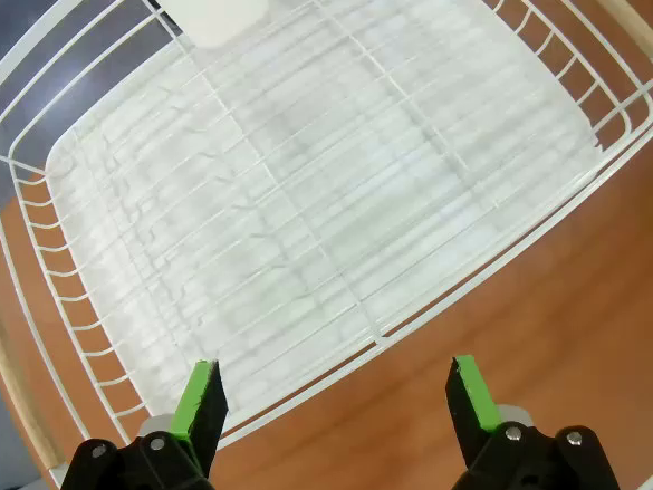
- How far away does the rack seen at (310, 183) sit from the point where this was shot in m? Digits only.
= 0.313
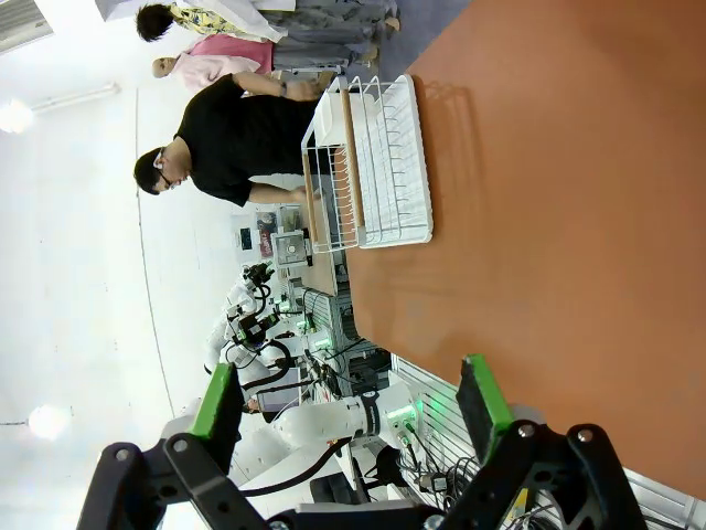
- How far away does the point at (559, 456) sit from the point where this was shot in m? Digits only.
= 0.088
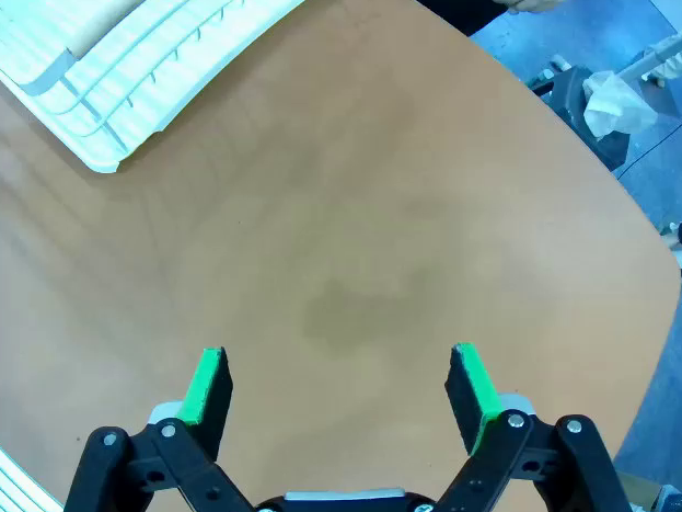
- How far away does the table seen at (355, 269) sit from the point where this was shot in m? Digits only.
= 0.314
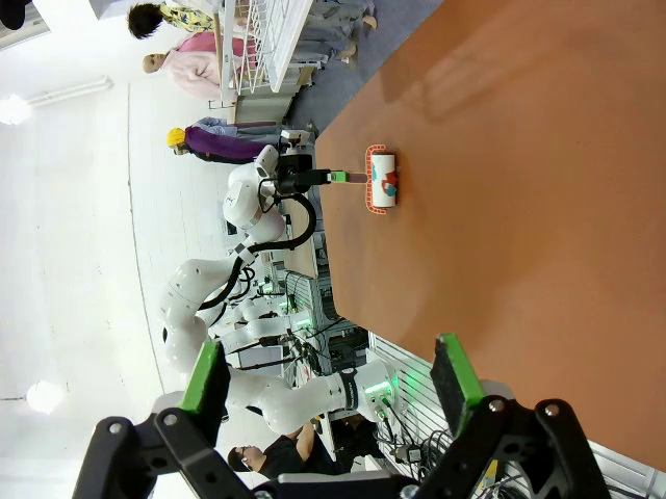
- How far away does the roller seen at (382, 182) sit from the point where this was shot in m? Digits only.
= 0.739
